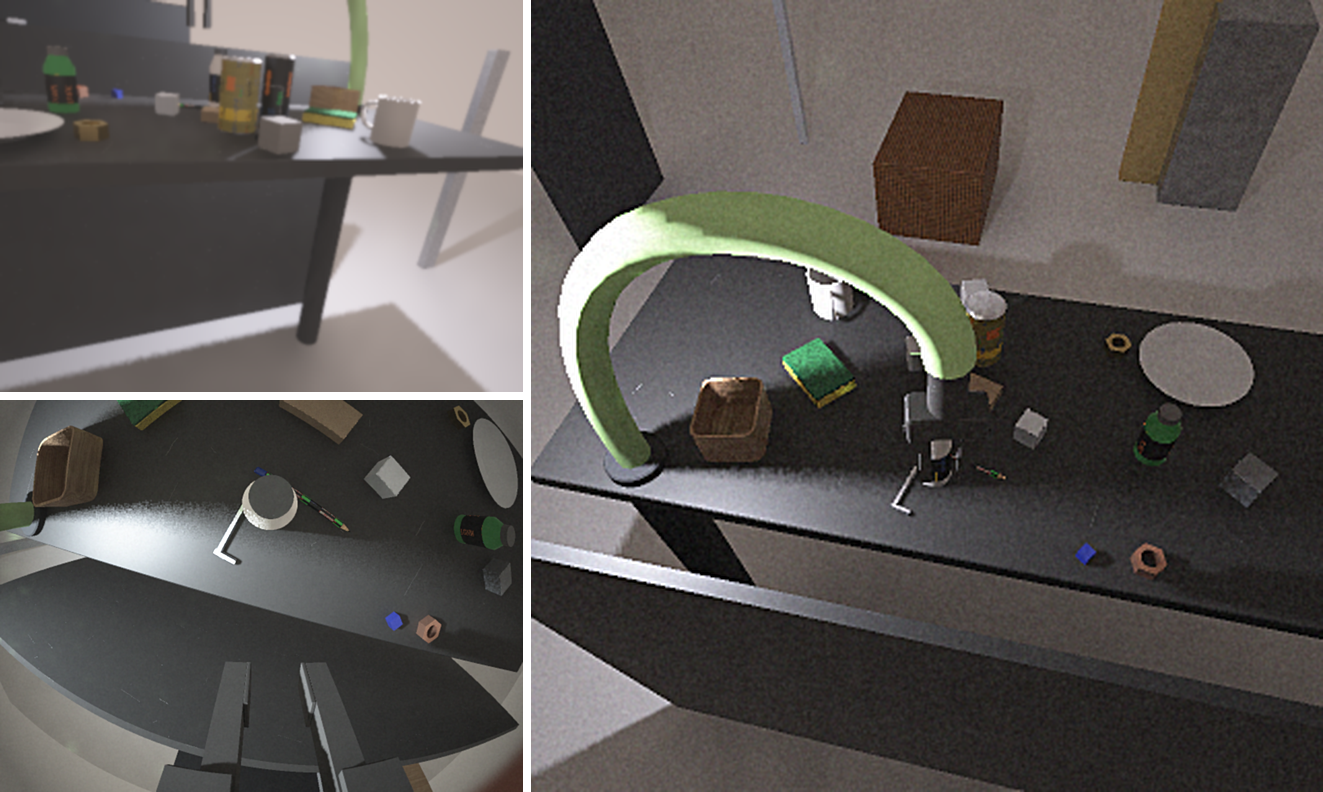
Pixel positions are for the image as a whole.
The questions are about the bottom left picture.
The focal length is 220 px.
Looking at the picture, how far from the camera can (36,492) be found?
0.602 feet

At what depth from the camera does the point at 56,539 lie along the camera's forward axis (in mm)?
269

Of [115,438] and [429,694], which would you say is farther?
[429,694]

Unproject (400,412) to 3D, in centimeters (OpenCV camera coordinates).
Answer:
(20.8, -27.5, 20.4)

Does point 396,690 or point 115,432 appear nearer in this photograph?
point 115,432

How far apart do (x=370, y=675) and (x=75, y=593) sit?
743mm

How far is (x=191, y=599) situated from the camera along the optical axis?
593 mm

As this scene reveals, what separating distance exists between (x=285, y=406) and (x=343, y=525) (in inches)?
6.89

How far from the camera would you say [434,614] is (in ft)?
0.987

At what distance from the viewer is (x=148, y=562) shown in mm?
283

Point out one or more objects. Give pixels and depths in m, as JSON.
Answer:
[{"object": "nut", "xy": [431, 631], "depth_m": 0.301}, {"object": "hex key", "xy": [227, 536], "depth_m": 0.265}, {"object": "cube", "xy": [387, 478], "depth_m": 0.208}, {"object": "bottle", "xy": [270, 502], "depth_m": 0.136}, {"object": "pencil", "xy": [310, 503], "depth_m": 0.250}, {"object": "block", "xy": [394, 621], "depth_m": 0.286}]

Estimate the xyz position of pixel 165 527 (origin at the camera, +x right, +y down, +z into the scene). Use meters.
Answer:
(-0.128, -0.091, 0.268)

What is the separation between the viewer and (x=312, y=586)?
0.290 metres

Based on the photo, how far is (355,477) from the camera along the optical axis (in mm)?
244

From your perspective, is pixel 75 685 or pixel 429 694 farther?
pixel 429 694

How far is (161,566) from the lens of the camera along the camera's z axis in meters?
0.284

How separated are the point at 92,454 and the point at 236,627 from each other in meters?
0.460

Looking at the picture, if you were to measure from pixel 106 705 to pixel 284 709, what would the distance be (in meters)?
0.253
